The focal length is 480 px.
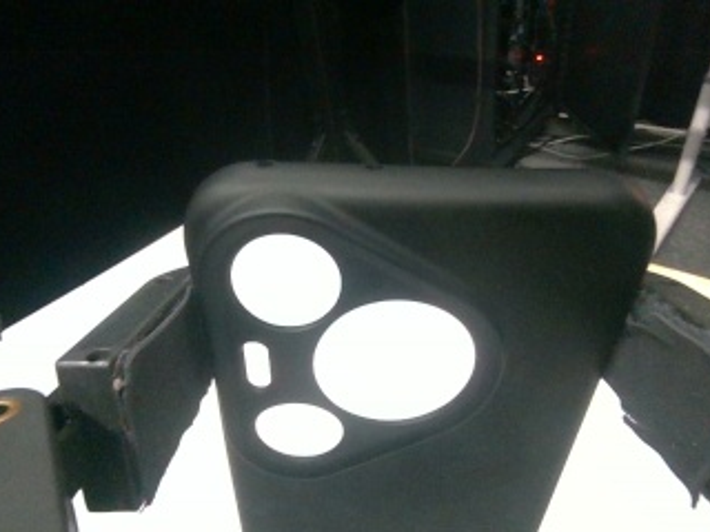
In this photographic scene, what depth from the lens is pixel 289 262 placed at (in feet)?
0.247

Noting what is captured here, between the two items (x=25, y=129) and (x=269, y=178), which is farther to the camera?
(x=25, y=129)

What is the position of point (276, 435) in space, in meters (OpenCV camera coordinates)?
(-0.015, 0.032, 0.090)

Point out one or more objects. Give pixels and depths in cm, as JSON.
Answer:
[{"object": "case", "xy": [420, 355], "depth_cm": 8.2}]

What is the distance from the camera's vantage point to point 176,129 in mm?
1201

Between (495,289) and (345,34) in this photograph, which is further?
(345,34)

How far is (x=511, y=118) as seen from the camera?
172.5cm

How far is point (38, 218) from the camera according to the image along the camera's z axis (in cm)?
94.1

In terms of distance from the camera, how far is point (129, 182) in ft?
3.645

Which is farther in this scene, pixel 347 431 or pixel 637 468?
pixel 637 468

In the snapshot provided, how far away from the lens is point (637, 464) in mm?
295

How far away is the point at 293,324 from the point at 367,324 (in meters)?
0.012

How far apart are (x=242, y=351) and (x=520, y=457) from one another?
0.056 m

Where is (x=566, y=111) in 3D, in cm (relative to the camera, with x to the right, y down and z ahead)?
(84.4, -61.4, 190.9)

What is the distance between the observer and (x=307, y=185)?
0.241ft

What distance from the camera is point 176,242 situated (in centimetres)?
56.5

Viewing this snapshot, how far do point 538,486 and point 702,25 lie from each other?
204.1cm

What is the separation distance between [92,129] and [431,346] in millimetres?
1113
